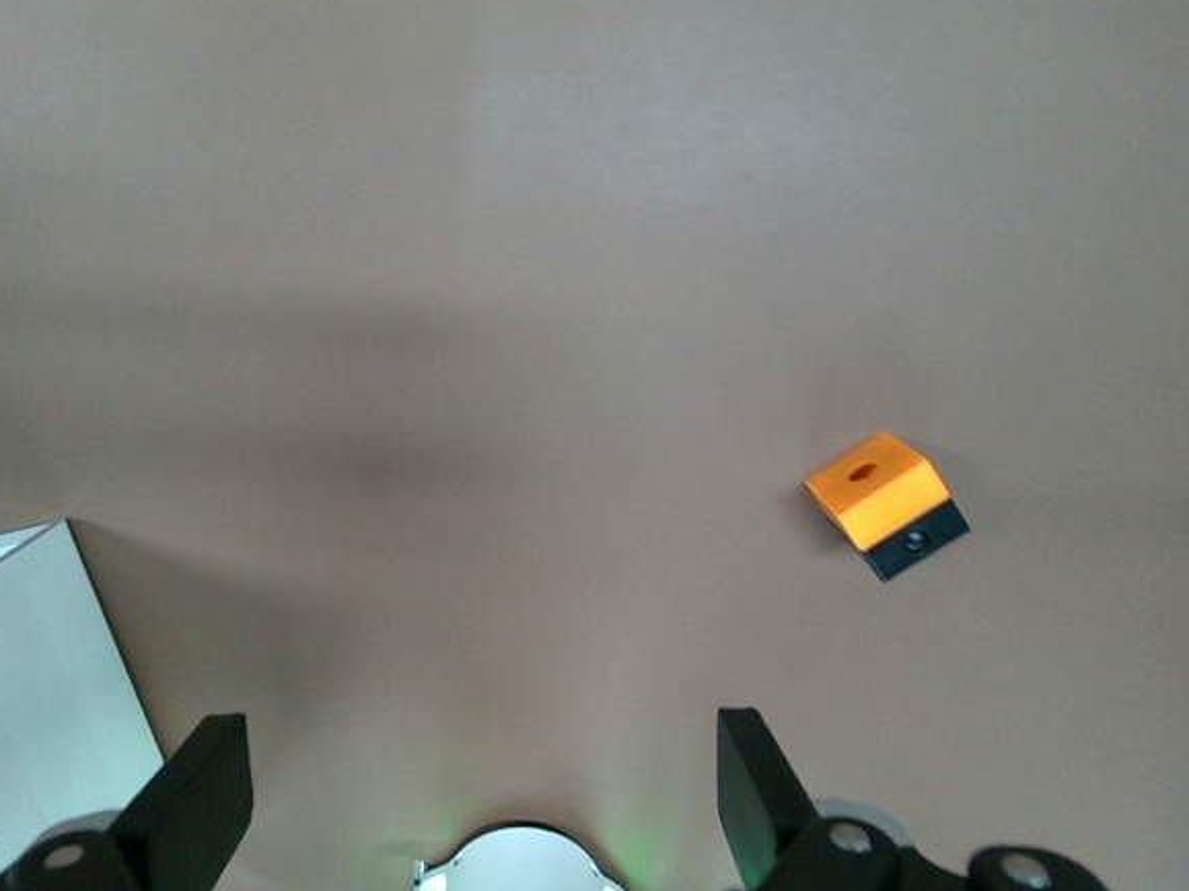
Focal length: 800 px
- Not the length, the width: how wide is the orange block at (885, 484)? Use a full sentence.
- To grasp the orange block at (885, 484), the gripper must open about 7.4 centimeters.
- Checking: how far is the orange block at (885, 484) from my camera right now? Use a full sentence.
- The z-distance from the camera to the orange block at (885, 484) is 54.2 centimeters.
